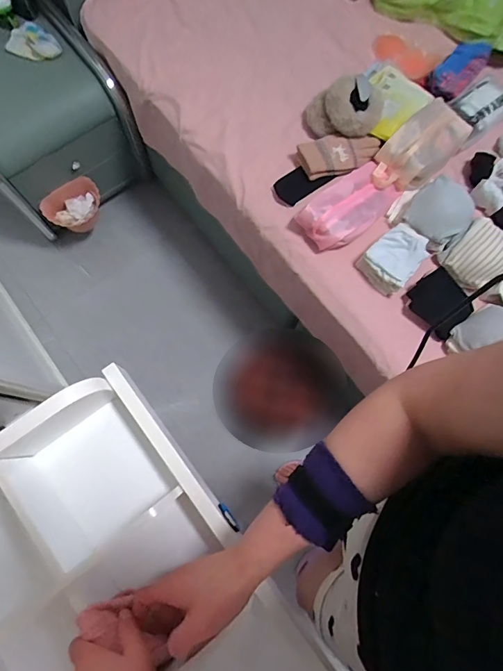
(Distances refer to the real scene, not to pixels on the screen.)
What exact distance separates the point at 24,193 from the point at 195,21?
2.463 ft

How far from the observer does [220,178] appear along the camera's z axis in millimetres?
1004

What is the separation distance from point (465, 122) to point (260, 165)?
0.470 m

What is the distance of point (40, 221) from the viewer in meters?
1.324

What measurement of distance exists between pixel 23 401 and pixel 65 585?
93.0 centimetres

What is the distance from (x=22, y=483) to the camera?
492 mm

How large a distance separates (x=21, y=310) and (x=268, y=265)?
0.947 meters

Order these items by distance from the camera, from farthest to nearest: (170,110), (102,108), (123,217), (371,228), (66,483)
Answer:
(123,217) > (102,108) > (170,110) > (371,228) > (66,483)

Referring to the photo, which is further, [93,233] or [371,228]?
[93,233]

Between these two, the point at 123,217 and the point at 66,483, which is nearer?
the point at 66,483

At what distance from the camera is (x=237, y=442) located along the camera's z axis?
1496 millimetres

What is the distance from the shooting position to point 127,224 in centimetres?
141.2

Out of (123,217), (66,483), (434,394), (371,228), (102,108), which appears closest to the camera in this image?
(434,394)

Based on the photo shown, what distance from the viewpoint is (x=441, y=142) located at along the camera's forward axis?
0.921 meters

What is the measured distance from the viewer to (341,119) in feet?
3.036

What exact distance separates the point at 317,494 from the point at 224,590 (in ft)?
0.396

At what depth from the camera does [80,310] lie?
1501 mm

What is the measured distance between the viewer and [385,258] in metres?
0.874

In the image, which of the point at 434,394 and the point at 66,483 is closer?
the point at 434,394

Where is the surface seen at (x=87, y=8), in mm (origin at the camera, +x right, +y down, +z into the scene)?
(-453, -902, 1136)

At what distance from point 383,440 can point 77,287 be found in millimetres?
1369

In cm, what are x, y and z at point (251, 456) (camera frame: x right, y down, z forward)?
(-0.1, 44.0, 150.3)

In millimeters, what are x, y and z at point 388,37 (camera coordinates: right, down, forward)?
(357, -781, 1077)
